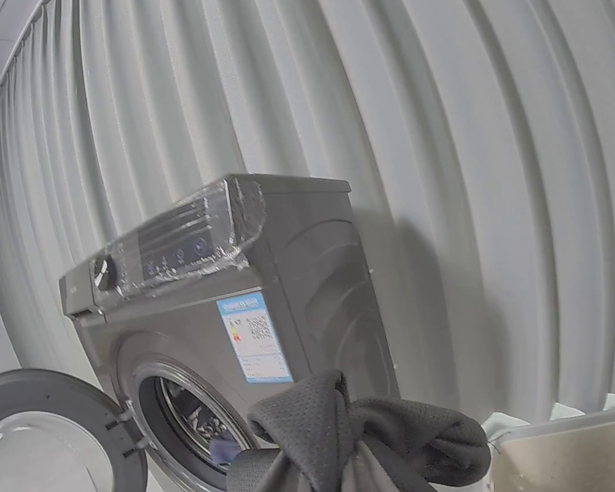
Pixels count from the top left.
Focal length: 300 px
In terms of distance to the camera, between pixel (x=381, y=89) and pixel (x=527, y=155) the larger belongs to pixel (x=381, y=89).
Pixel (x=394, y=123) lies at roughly 28.8 inches from the camera.
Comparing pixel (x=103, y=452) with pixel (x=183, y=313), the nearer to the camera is pixel (x=183, y=313).
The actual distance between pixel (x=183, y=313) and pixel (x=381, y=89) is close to 28.0 inches.
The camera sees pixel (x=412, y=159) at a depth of 28.3 inches.
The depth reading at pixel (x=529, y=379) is 26.6 inches.
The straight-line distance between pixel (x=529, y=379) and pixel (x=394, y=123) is 32.3 inches.
